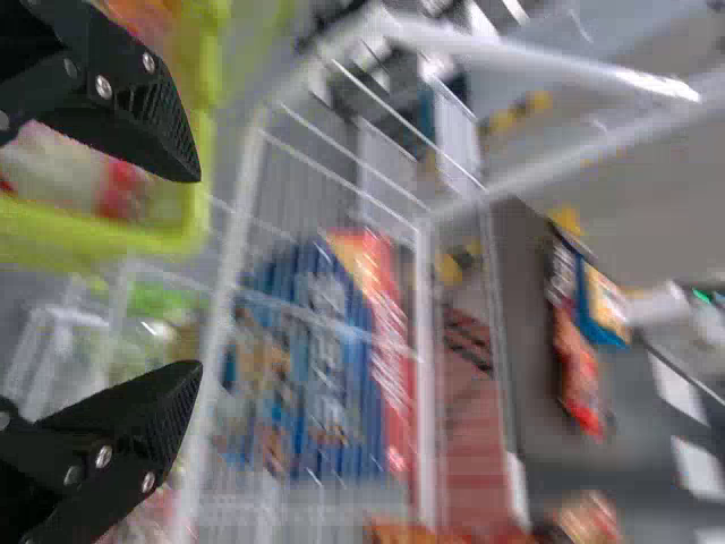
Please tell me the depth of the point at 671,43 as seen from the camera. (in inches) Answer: Approx. 61.6 in
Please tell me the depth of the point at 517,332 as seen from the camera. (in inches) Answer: Approx. 43.2 in
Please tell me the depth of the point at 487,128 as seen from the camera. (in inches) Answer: Approx. 81.8 in
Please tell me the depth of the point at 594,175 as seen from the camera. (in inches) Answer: Approx. 62.1 in
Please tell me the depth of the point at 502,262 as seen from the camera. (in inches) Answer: Approx. 45.9 in
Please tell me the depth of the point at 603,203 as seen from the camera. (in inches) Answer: Approx. 61.1 in
